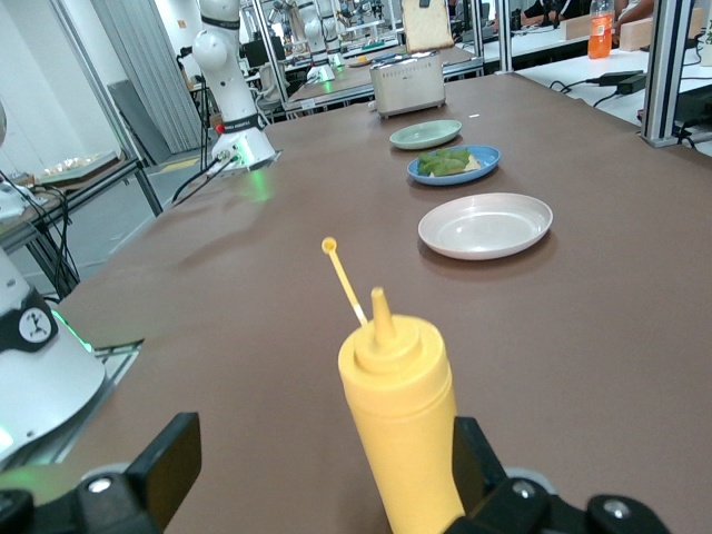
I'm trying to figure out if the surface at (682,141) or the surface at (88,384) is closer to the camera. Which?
the surface at (88,384)
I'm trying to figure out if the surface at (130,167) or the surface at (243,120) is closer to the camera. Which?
the surface at (243,120)
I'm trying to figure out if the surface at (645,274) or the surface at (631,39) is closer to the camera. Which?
the surface at (645,274)
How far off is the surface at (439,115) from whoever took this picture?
about 1.4 m
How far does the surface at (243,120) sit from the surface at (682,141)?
about 1.1 m
